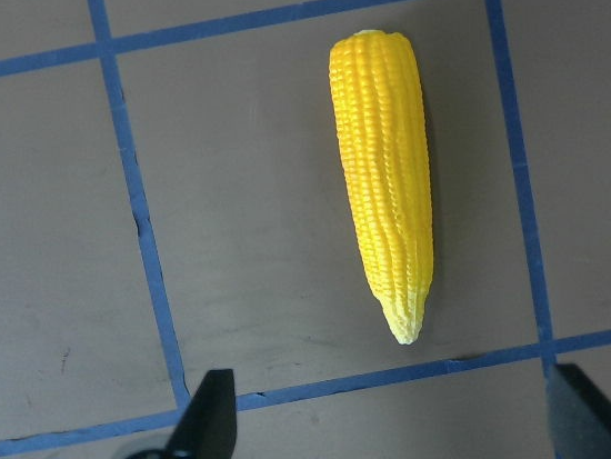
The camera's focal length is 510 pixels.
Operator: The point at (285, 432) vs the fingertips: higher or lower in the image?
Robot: Lower
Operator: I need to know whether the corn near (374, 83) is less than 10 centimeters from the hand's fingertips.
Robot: No
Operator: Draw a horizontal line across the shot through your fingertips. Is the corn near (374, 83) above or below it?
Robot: Above
